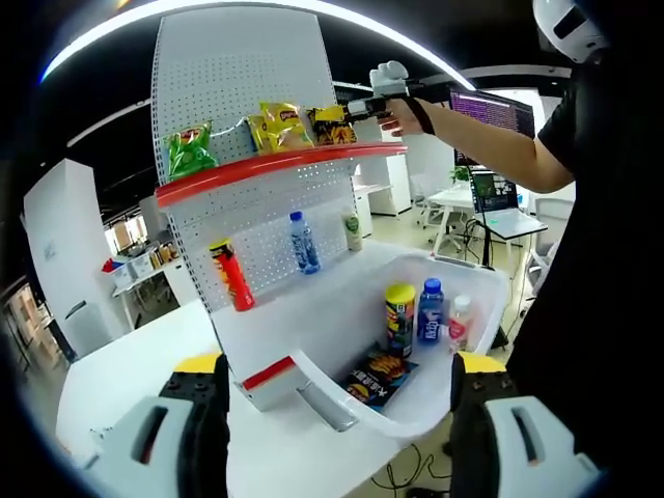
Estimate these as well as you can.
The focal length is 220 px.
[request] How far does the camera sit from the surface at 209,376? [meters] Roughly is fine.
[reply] about 0.07 m
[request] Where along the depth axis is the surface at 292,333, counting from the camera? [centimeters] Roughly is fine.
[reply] about 37 cm
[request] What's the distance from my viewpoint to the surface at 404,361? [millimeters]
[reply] about 478 mm
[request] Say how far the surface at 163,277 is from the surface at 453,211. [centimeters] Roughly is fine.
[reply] about 498 cm
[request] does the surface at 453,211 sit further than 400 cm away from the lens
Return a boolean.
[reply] false
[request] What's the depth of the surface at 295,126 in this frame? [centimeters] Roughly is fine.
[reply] about 47 cm
